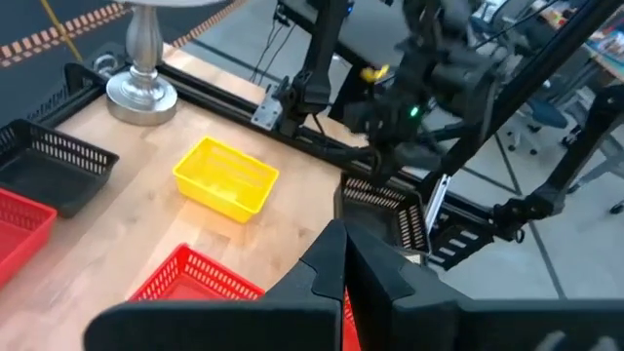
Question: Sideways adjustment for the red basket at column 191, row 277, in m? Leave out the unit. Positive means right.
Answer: -0.189

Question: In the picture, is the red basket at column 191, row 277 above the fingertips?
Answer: no

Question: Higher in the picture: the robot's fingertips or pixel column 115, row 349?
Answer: the robot's fingertips

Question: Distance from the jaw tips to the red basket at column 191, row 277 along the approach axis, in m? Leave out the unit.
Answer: 0.282

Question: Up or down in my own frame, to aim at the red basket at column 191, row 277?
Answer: down

